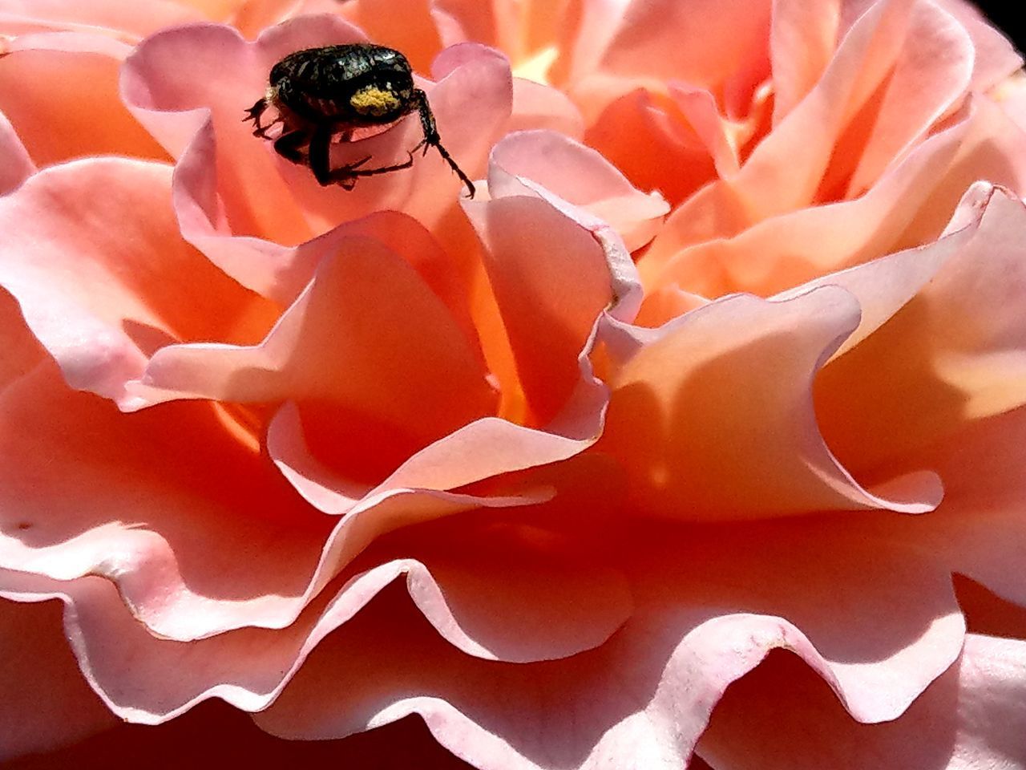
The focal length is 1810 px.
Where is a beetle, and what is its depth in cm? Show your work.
Location: (344, 107)
Edges: (260, 99), (434, 117)
Size in pixels = sqrt((434 - 260)^2 + (117 - 99)^2) = 175 px
Actual size: about 1.4 cm
Depth = focal length * actual size / size in pixels = 1810 * 1.4 / 175 = 14.5 cm
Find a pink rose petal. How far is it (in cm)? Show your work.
Location: (270, 186)
Edges: (135, 112), (488, 146)
Size in pixels = sqrt((488 - 135)^2 + (146 - 112)^2) = 355 px
Actual size: about 2.7 cm
Depth = focal length * actual size / size in pixels = 1810 * 2.7 / 355 = 13.8 cm
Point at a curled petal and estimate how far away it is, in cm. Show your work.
Location: (737, 413)
Edges: (611, 376), (935, 477)
Size in pixels = sqrt((935 - 611)^2 + (477 - 376)^2) = 339 px
Actual size: about 2.4 cm
Depth = focal length * actual size / size in pixels = 1810 * 2.4 / 339 = 12.8 cm
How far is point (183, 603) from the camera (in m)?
0.13
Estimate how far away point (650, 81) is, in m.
0.16
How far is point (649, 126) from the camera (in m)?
0.16
